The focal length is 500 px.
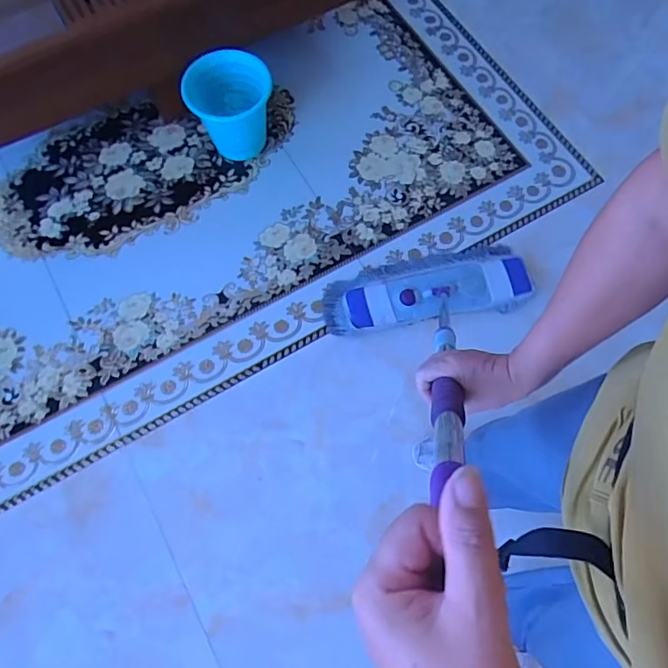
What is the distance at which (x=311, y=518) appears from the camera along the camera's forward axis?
120.7 centimetres

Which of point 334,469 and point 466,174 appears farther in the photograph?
point 466,174

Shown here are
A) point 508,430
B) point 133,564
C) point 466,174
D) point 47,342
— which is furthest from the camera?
point 466,174

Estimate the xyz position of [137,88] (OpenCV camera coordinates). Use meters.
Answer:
(-0.644, -0.801, 1.620)

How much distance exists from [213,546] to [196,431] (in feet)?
0.91

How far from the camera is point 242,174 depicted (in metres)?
1.55

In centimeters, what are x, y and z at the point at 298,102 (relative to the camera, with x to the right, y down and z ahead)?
(-11.9, -77.5, 165.5)

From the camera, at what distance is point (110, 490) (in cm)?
121.4

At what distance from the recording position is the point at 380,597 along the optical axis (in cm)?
20.8

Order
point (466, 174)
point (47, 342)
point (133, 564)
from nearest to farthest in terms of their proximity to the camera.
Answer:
point (133, 564) < point (47, 342) < point (466, 174)

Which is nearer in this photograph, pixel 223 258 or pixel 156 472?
pixel 156 472

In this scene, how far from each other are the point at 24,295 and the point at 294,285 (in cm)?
76.9

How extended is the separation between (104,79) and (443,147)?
109.2cm

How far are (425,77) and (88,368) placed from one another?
53.98 inches

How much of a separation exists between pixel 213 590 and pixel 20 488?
1.787ft

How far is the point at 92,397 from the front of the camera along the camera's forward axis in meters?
1.30

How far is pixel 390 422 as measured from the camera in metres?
1.25

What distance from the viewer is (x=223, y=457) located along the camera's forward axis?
1.23m

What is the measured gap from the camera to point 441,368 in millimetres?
548

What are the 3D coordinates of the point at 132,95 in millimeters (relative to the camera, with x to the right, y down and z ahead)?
(-668, -793, 1644)

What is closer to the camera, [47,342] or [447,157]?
[47,342]

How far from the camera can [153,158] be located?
5.214ft

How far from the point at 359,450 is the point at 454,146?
972mm
